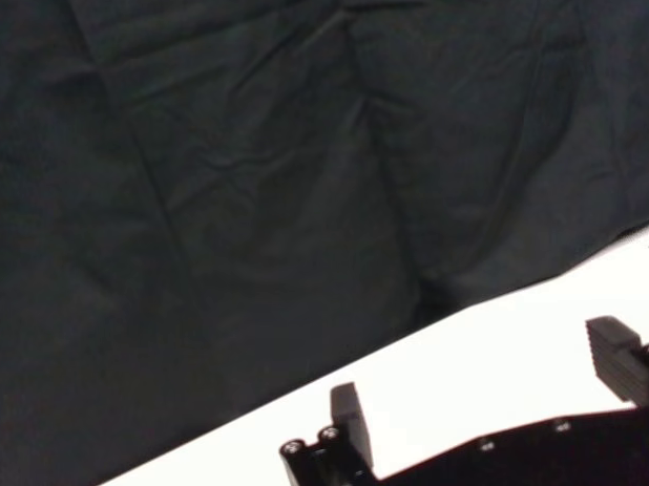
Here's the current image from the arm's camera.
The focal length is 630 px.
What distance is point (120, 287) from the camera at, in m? Close to 0.411 metres.
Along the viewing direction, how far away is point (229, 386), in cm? Maybe 46.2 centimetres.
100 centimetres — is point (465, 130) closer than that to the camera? yes
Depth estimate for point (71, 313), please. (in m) Roughly 0.406 metres from the viewpoint.
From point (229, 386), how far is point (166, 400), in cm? Best guess: 4.5 centimetres.
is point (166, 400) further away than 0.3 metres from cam yes
